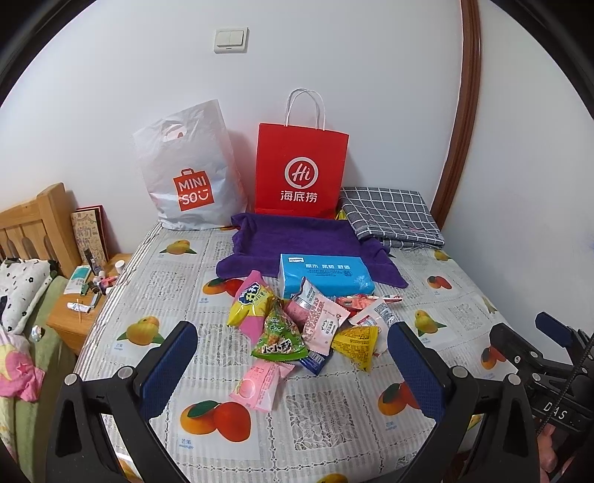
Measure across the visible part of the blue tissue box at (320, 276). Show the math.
Real span ~ 15.5 cm
Edge pixels: (280, 276), (370, 276)
Apparent span = 370 - 280 = 90 px
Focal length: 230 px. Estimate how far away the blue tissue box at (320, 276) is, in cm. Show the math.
Depth = focal length * real span / apparent span = 230 * 15.5 / 90 = 39.6 cm
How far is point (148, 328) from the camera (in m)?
0.29
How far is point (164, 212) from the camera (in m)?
0.52
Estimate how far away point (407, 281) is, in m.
0.48
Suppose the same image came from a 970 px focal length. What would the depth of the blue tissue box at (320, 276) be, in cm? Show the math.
Depth = focal length * real span / apparent span = 970 * 15.5 / 90 = 167.1 cm
